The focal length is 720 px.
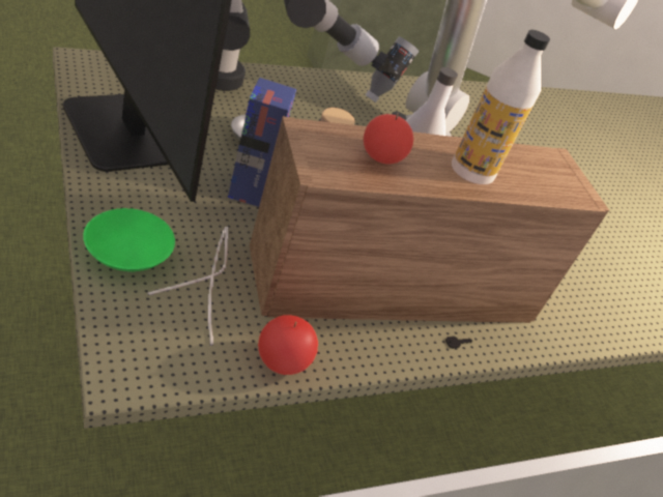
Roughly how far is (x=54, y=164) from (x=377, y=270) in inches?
60.18

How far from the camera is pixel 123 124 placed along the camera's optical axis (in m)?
1.326

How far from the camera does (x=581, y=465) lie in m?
0.902

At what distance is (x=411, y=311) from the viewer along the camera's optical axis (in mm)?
1148

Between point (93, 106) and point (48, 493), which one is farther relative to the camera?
point (48, 493)

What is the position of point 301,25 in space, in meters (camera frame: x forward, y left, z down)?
(1.389, 0.057, -0.433)

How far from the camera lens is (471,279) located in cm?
112.1

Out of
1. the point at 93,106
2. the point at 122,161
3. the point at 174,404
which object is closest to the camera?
the point at 174,404

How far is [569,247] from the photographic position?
1.115 m

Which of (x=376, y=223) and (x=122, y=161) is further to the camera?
(x=122, y=161)

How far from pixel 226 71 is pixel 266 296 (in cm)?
64.3

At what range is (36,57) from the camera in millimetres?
2635

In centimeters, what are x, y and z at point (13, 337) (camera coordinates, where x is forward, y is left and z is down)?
(174.3, 77.2, 21.5)

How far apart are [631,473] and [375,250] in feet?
1.528

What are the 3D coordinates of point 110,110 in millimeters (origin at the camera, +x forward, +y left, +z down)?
(1347, 416, -260)

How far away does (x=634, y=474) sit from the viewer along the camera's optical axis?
0.988 metres

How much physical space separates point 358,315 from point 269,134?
1.078ft

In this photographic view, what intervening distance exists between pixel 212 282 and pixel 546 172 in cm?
54.3

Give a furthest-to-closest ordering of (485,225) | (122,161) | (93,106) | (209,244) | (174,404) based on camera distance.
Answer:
(93,106) → (122,161) → (209,244) → (485,225) → (174,404)

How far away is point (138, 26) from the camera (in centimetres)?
115.2

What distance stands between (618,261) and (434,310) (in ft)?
1.673

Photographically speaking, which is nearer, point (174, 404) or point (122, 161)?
point (174, 404)

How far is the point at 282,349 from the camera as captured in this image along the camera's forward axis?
3.170 feet
